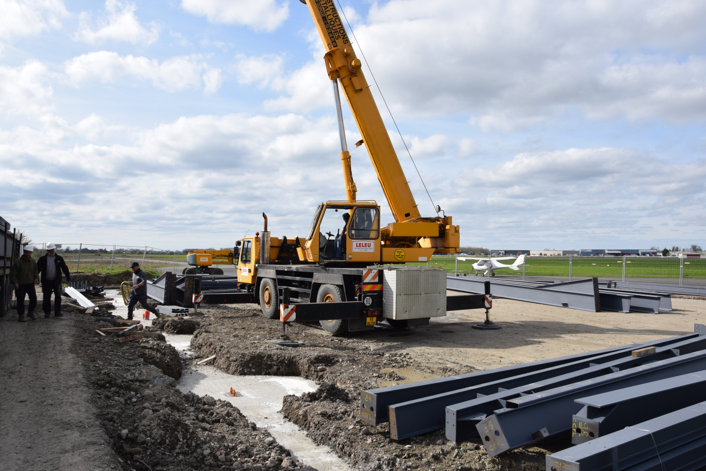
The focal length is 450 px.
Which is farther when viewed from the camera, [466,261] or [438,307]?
[466,261]

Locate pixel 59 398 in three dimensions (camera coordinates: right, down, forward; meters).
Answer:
(-2.91, 1.62, 4.50)

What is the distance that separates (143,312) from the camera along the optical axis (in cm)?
1311

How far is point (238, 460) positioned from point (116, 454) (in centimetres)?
92

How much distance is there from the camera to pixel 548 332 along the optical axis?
10.0 metres

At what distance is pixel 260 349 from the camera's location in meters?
7.27

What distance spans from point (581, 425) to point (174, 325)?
8.90 meters

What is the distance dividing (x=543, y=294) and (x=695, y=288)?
8.20 m

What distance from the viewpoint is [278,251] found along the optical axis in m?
12.1

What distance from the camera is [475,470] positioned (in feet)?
11.3

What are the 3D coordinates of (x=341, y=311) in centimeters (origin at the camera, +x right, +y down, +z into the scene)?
(-21, 140, 844)

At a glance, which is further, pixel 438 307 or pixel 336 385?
pixel 438 307

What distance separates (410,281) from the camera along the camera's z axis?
8.58 m

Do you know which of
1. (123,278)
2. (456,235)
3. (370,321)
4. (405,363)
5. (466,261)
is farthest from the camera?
(466,261)

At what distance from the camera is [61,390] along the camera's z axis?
4730 mm

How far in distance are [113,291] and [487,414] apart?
19.1 meters

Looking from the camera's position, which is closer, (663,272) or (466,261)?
(663,272)

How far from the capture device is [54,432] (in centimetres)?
372

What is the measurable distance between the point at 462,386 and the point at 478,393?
0.32 metres

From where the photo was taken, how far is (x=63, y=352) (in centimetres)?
632

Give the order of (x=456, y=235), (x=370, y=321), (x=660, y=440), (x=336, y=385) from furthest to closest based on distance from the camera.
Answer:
(x=456, y=235)
(x=370, y=321)
(x=336, y=385)
(x=660, y=440)

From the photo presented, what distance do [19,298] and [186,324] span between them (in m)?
3.32

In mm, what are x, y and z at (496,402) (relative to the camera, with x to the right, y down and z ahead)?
(1210, 1411, 3840)
